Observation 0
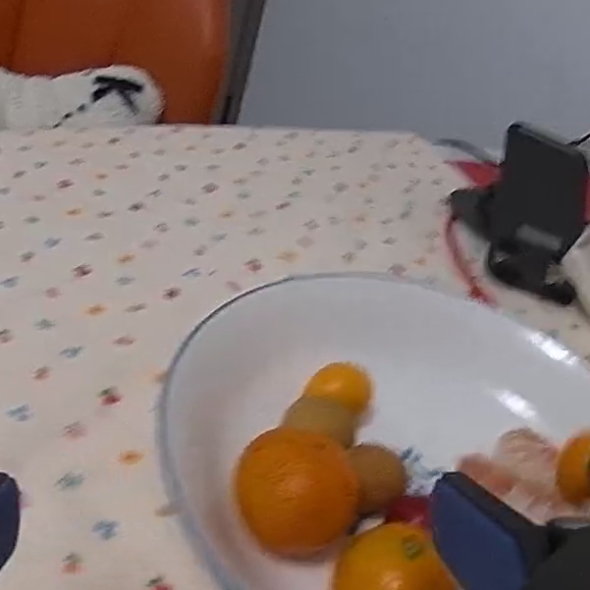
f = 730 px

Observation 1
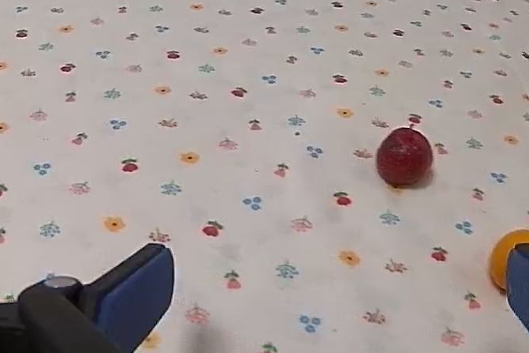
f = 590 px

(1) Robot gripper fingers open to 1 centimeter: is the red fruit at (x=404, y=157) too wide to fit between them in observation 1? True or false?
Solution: True
